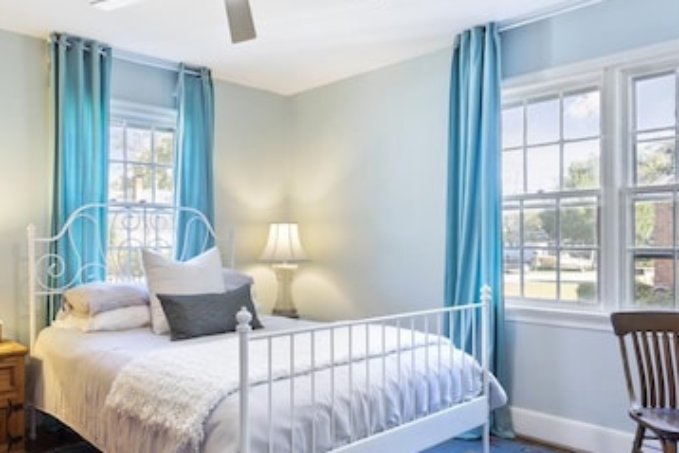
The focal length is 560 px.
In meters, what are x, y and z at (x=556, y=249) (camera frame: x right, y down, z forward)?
(1.29, 0.15, 3.73)

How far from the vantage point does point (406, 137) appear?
14.2ft

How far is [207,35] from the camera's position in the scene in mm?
3646

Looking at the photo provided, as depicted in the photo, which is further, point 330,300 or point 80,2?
point 330,300

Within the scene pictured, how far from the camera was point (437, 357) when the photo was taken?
279 centimetres

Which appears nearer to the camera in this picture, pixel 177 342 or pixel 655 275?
pixel 177 342

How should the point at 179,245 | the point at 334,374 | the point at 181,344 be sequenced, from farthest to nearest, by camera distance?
the point at 179,245 → the point at 181,344 → the point at 334,374

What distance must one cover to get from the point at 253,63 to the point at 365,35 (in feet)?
3.10

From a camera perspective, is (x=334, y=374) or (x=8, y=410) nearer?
(x=334, y=374)

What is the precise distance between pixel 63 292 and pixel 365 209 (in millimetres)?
2361

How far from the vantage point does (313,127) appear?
496cm

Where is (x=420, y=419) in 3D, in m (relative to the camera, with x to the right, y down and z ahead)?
(0.34, 0.87, 2.58)

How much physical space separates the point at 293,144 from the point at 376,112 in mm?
931

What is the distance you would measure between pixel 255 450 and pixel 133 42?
2.97 metres

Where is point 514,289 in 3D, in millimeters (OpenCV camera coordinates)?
(1088, 412, 3860)

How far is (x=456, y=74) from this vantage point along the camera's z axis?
13.0 feet

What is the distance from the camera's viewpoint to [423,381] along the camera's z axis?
263cm

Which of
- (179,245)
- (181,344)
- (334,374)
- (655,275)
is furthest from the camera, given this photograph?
(179,245)

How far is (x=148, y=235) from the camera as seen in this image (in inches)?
157

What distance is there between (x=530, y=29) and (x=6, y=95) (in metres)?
3.31

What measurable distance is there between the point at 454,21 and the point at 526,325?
1.94 meters

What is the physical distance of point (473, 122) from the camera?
3.79 meters

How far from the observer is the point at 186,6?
317 centimetres
